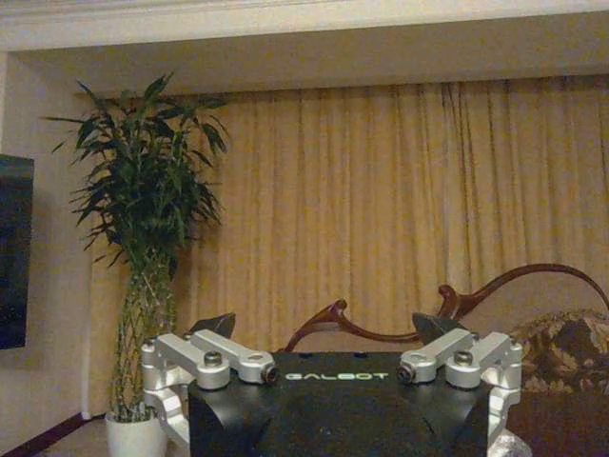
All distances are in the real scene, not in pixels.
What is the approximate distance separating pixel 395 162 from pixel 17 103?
232.8 cm

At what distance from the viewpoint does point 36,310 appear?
223.7 centimetres

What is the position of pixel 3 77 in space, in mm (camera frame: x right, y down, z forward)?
(-1674, -860, 2054)

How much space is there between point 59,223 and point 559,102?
3445 millimetres

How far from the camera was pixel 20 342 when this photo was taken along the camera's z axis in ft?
5.888

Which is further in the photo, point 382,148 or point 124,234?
point 382,148

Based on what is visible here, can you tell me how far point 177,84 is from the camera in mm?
2521

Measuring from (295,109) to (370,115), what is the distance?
21.10 inches

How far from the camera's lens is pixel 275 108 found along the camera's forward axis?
8.827 feet

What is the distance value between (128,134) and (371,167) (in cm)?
153.1

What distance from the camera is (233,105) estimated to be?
8.926 ft

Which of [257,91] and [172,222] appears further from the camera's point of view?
[257,91]

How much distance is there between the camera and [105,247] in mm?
2662

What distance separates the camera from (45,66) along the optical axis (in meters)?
2.209

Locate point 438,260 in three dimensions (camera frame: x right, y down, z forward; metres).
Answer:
(0.879, 0.181, 2.486)

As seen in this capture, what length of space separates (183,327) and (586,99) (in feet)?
10.290

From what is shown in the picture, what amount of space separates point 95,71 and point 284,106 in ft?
4.007

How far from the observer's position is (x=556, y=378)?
5.162 ft

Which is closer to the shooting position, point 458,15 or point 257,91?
point 458,15

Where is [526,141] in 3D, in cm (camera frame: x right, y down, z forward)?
(149.7, -62.3, 252.0)

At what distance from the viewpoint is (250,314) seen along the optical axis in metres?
2.584
